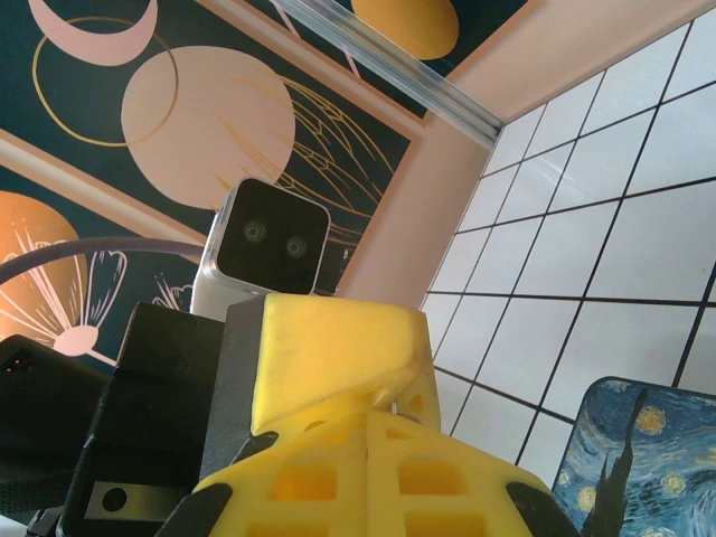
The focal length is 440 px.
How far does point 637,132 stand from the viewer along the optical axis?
0.414m

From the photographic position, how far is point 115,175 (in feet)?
2.059

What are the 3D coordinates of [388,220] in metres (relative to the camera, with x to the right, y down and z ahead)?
(0.052, -0.087, 0.737)

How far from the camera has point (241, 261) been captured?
0.171 metres

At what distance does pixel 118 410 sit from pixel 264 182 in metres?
0.098

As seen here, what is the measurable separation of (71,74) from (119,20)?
10.5 centimetres

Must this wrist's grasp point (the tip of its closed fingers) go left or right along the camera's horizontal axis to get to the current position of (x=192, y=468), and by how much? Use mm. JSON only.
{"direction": "left", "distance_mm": 52}

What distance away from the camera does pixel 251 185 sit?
177mm

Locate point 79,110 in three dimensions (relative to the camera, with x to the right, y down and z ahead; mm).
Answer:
(-390, -229, 615)

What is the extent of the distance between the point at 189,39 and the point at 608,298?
25.97 inches

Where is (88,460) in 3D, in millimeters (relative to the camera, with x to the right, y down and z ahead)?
(-74, 52, 121)

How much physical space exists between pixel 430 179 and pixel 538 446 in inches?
20.25

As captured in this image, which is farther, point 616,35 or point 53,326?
point 53,326

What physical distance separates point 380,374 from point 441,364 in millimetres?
460

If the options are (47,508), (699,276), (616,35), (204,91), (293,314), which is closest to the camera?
(293,314)

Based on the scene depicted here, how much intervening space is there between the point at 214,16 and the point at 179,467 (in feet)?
2.358

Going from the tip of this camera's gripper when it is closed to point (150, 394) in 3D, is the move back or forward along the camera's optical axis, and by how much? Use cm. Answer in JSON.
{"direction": "forward", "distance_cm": 4.0}

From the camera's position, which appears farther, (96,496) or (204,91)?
(204,91)

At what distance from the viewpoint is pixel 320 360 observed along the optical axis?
94 mm

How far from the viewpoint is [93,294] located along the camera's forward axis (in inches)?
24.29

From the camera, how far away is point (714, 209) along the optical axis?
304mm

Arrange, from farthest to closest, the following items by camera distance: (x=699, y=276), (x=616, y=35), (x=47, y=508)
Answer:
(x=616, y=35) → (x=699, y=276) → (x=47, y=508)

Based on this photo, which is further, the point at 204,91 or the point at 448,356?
the point at 204,91

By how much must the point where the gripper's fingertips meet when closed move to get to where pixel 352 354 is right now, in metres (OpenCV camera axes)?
(-0.003, -0.017, 0.001)

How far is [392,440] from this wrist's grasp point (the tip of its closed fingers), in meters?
0.017

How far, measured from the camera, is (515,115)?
2.313ft

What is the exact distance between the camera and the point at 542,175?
533 mm
